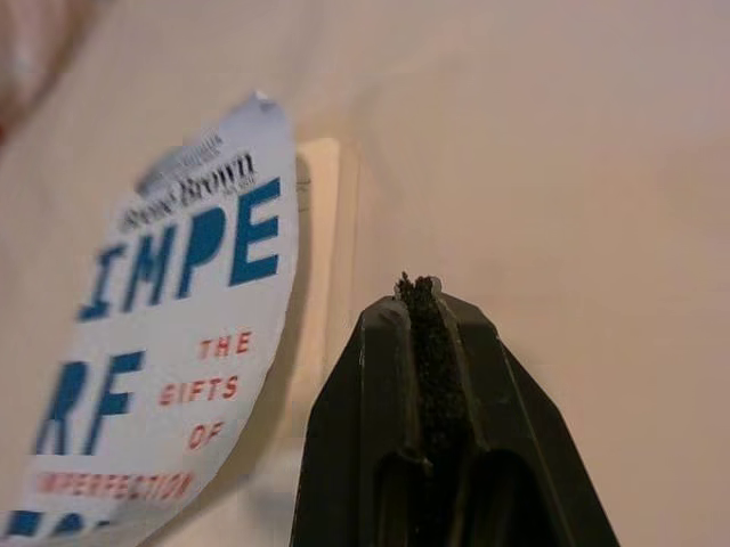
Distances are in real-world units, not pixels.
The vector from the spot at (517,409) to the spot at (477,424) has a length of 0.007 meters.
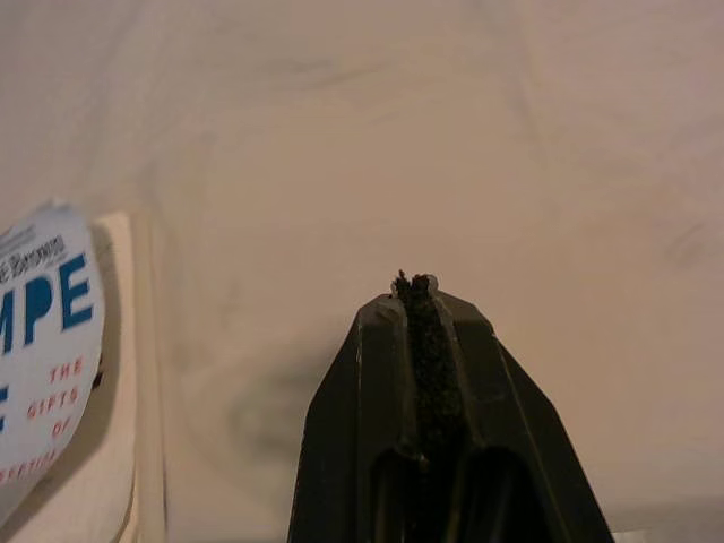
The vector from the spot at (298,74) to the spot at (67,119) has a length of 0.182 meters.
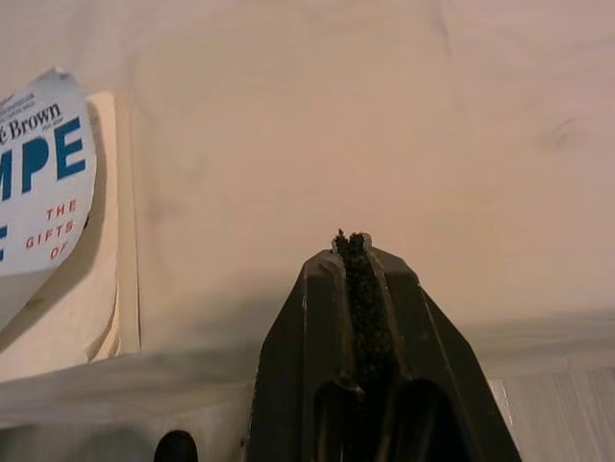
The vector from the spot at (134,208) to the spot at (376,21) has a length of 0.221 meters.
